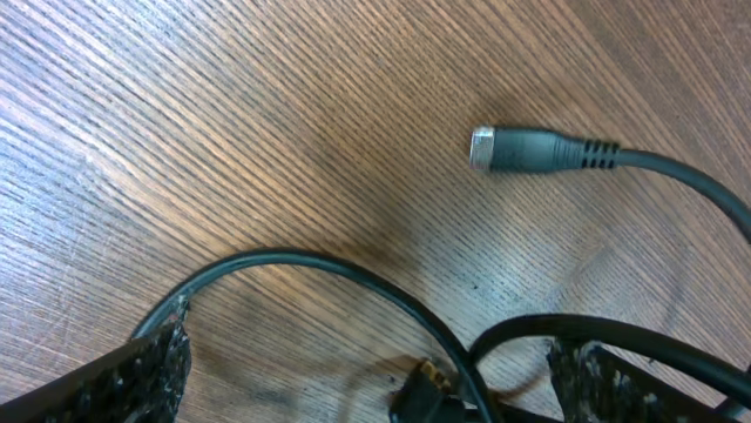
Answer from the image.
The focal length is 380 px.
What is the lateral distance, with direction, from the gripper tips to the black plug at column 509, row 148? right by 4.7 centimetres
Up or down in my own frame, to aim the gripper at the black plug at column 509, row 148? up
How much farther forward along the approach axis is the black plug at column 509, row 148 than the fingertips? 5.8 centimetres
